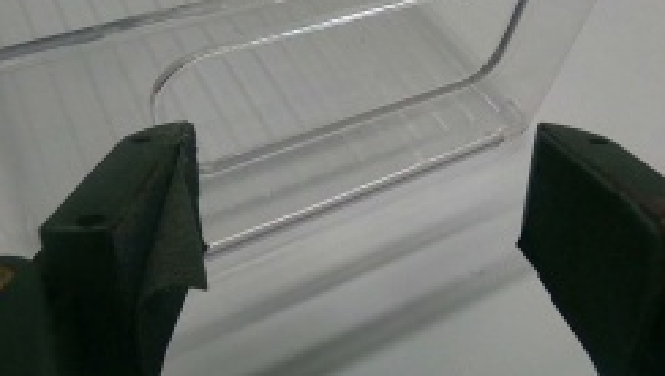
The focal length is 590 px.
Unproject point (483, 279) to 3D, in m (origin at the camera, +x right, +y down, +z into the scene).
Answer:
(0.042, 0.026, 0.165)

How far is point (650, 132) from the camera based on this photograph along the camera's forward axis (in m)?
0.20

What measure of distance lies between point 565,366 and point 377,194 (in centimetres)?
7.0

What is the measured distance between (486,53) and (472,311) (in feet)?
0.35

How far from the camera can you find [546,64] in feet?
0.56

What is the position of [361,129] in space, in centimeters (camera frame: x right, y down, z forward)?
(0.9, -1.9, 19.1)

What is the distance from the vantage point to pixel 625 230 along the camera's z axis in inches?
3.20

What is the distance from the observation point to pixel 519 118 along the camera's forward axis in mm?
198

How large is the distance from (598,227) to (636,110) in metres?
0.15

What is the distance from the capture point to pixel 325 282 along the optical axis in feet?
0.52

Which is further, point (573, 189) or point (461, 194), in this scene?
point (461, 194)

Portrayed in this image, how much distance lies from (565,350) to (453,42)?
119 millimetres

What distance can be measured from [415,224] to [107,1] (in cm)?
13.8

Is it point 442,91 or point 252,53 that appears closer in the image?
point 442,91

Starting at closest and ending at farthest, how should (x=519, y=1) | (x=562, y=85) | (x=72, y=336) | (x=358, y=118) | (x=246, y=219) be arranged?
(x=72, y=336) < (x=519, y=1) < (x=246, y=219) < (x=358, y=118) < (x=562, y=85)

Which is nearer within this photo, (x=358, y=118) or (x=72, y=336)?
(x=72, y=336)

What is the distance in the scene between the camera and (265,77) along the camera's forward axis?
0.657 feet

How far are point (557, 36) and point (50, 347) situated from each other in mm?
145

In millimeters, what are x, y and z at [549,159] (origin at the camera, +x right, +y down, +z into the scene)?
(37, -5, 101)

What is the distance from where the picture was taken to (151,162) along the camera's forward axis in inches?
3.61

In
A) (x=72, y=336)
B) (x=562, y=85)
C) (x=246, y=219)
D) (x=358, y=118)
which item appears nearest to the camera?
(x=72, y=336)

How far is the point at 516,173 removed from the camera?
0.618ft

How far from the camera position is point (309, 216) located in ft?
0.56
